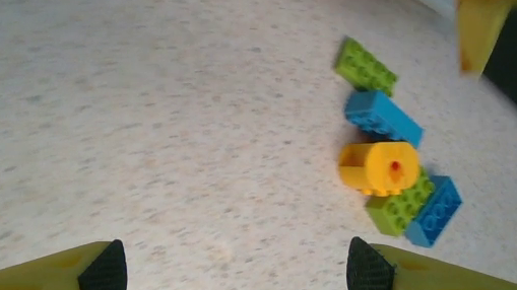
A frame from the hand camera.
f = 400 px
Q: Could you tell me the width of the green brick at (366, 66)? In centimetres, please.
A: ~3.3 cm
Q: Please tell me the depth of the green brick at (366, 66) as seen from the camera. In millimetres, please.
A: ~340 mm
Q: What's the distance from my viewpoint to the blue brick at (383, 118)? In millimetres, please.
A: ~315 mm
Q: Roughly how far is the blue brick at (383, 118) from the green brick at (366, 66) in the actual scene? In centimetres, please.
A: ~5.2 cm
